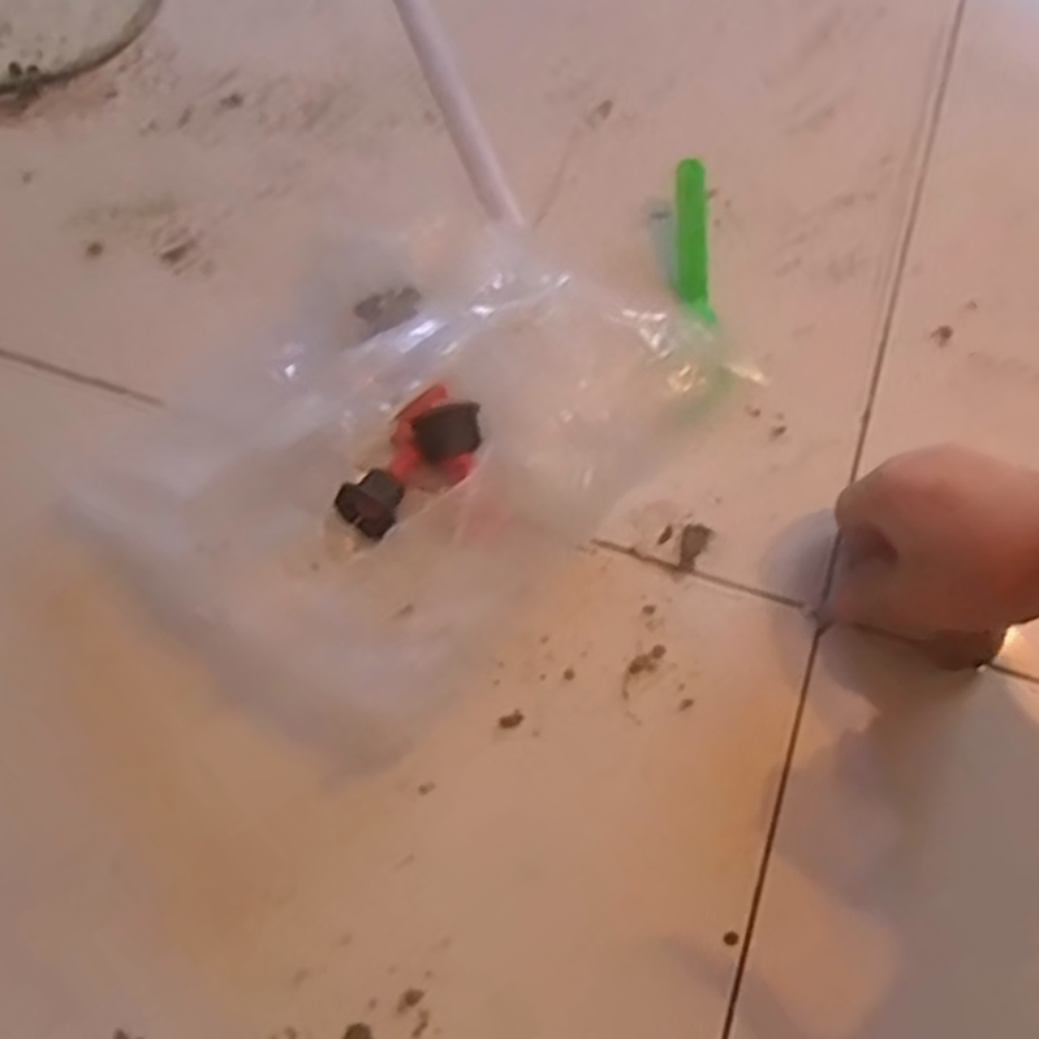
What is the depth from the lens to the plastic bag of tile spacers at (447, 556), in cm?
45.7
